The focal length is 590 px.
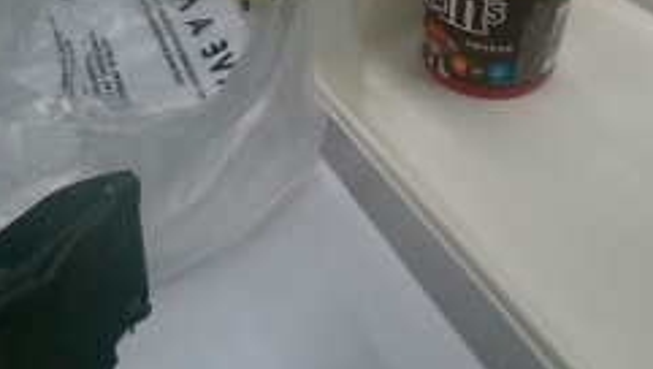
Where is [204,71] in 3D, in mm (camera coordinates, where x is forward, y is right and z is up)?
(289, -59, 55)

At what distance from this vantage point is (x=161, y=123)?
22.9 centimetres

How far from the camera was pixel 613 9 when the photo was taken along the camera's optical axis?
30.2 centimetres

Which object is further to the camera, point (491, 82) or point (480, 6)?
point (491, 82)

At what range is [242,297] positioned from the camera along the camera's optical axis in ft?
0.689

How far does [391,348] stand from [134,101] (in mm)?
166

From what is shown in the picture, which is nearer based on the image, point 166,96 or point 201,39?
point 166,96

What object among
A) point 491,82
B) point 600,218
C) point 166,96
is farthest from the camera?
point 166,96

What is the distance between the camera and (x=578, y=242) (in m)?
0.212

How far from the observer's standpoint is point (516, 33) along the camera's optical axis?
23.3 centimetres

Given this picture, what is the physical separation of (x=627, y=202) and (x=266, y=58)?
149mm

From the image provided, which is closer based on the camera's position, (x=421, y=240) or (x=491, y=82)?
(x=421, y=240)

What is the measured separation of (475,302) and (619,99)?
0.451 feet

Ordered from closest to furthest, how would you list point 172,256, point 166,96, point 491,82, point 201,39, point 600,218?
point 172,256
point 600,218
point 491,82
point 166,96
point 201,39

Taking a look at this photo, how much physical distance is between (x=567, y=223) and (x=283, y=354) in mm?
115

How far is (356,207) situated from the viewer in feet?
0.759

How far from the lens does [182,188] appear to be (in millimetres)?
184

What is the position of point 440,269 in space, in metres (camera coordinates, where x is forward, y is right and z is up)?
(0.196, 0.038, -0.028)

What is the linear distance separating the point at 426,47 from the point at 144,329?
168 millimetres

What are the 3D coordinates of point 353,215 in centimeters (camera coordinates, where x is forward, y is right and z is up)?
(22.9, 1.1, -1.2)

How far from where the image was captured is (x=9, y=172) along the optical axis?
212 millimetres

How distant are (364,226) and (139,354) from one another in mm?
89

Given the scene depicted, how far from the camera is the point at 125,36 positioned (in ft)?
1.024
